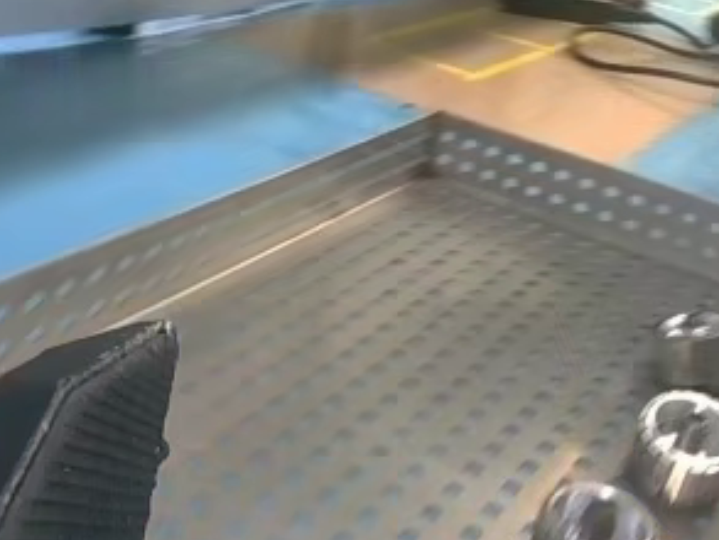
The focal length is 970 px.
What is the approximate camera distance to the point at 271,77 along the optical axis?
70.2 centimetres

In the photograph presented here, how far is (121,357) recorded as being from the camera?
0.090 metres

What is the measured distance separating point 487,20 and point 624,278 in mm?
540

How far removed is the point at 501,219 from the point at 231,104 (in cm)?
21.3

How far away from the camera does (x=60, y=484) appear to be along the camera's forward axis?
7.4cm

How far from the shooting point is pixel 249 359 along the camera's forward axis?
1.239 ft

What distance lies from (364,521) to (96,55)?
1.649ft

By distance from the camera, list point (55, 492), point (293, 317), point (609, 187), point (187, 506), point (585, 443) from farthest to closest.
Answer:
point (609, 187)
point (293, 317)
point (585, 443)
point (187, 506)
point (55, 492)

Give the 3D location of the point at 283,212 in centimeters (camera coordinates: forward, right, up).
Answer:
(46.5, -3.6, 2.7)

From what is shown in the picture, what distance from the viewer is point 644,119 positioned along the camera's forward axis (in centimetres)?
73.7

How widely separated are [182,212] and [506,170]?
22.0 cm

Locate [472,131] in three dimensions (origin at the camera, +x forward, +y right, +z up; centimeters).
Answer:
(55.8, 6.6, 8.0)

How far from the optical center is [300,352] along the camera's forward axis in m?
0.387

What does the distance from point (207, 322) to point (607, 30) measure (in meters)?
0.667

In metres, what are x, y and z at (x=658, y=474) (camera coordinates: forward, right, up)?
(0.324, 0.102, -0.070)

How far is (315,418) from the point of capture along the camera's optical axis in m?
0.349

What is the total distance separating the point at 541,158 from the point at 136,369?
470 millimetres

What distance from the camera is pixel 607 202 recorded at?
0.525 m

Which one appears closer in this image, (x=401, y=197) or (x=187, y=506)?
(x=187, y=506)

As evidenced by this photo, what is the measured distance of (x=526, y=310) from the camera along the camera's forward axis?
442 mm

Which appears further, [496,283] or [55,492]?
[496,283]

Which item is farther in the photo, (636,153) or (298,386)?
(636,153)

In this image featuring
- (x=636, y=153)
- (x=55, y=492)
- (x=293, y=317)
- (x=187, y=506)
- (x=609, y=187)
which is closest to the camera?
(x=55, y=492)
